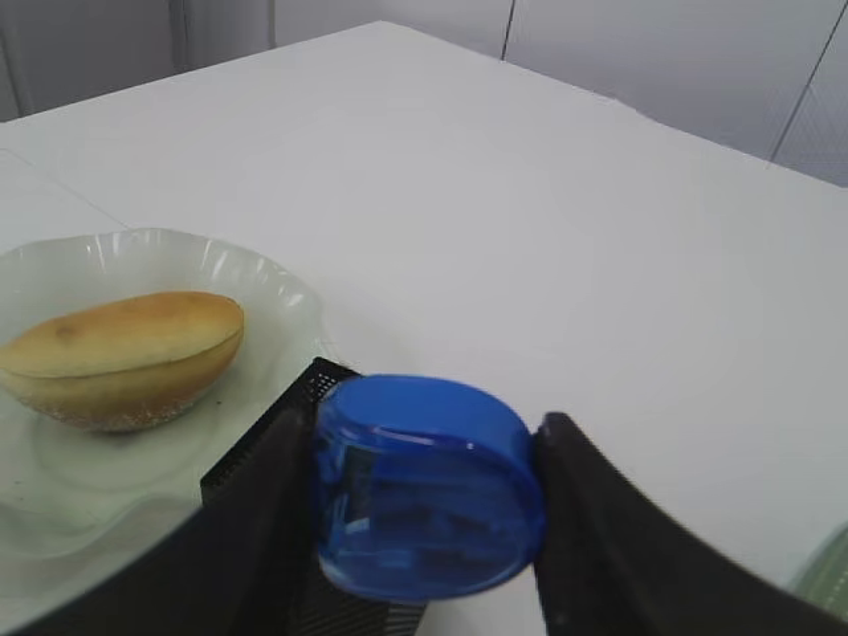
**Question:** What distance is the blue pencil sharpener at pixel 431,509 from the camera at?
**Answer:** The blue pencil sharpener at pixel 431,509 sits about 4 in away.

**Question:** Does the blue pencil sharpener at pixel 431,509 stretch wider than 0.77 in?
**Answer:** Yes

